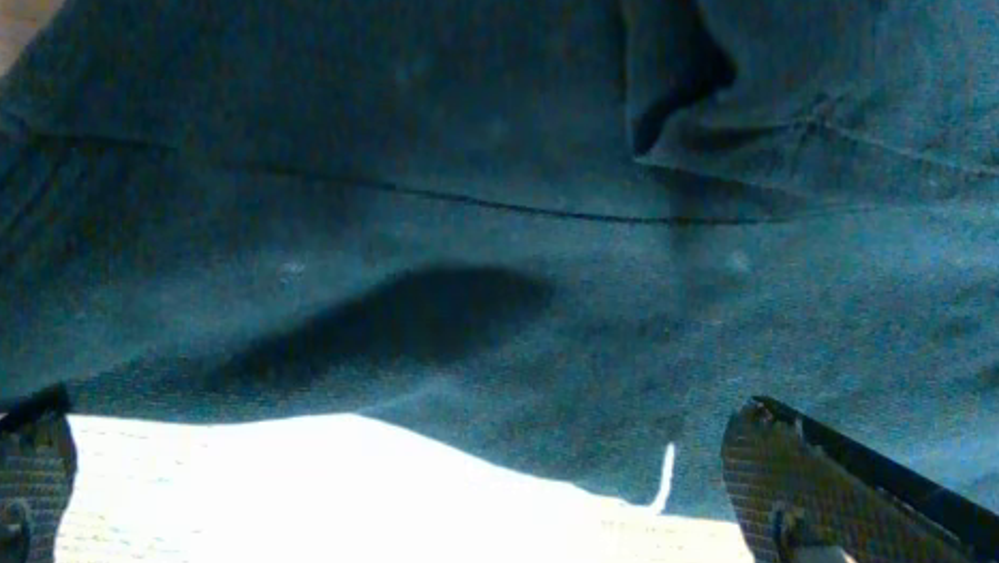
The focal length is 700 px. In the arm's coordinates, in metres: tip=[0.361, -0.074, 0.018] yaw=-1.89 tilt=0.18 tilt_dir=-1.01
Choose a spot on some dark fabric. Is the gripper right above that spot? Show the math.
Dark fabric: pixel (520, 135)
Spot straight below the gripper: (377, 342)
Error right in the image: about 0.023 m
Error up in the image: about 0.036 m
Image right, in the arm's axes = (cos(yaw), sin(yaw)) = (cos(-1.89), sin(-1.89)) = (-0.314, -0.949)
Image up, in the arm's axes = (-sin(yaw), cos(yaw)) = (0.949, -0.314)
Move = error right * image right + error up * image up = 0.023 * (-0.314, -0.949) + 0.036 * (0.949, -0.314) = (0.027, -0.033) m
New position = tip + move = (0.361, -0.074) + (0.027, -0.033) = (0.388, -0.107) m
Length of the move = sqrt(0.027^2 + (-0.033)^2) = 0.043 m
Lined up (within 0.02 m)? 0.043 >= 0.02, so no
